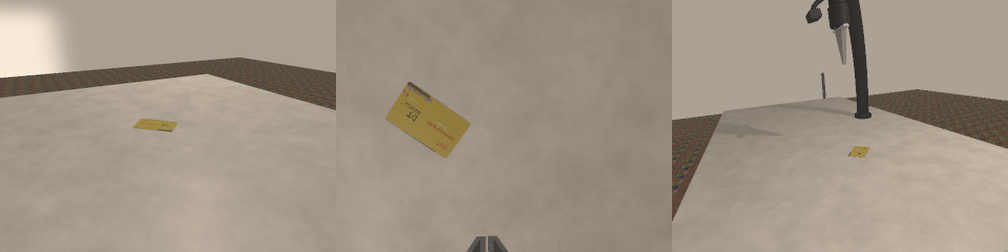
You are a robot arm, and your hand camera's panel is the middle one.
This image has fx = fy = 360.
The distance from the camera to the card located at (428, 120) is 42.0cm.
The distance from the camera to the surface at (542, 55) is 40.5cm.
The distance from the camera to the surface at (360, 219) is 45.0cm.
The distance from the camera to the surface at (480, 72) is 40.8cm.
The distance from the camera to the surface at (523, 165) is 43.6cm.
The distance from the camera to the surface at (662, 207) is 45.3cm.
